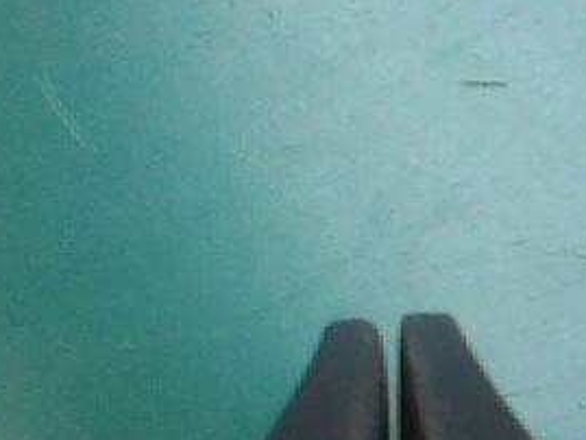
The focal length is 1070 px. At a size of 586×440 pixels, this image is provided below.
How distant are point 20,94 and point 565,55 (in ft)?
0.357

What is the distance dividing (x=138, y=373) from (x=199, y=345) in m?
0.012

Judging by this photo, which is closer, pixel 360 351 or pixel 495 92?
pixel 360 351

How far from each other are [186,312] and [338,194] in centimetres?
3.6

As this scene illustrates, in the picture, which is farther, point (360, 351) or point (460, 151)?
point (460, 151)

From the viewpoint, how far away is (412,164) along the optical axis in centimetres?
21.1

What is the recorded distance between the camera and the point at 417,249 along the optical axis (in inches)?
8.20

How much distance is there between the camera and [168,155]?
213 mm

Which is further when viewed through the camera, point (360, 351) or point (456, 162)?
point (456, 162)

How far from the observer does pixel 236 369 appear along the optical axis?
0.207m

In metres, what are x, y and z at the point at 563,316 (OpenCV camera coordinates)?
(0.052, 0.019, 0.205)

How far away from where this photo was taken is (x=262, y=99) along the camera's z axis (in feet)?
0.703

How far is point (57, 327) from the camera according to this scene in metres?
0.210

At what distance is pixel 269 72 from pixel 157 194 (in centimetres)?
3.2

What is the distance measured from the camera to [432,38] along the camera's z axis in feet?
0.703

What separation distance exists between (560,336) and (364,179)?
0.157ft

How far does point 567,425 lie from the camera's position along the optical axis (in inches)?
7.96

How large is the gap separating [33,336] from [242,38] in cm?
7.0

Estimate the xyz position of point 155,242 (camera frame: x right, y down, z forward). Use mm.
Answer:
(-26, 4, 211)

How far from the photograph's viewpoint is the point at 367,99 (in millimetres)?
213

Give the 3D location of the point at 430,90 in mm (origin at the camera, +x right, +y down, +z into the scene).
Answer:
(27, -26, 213)
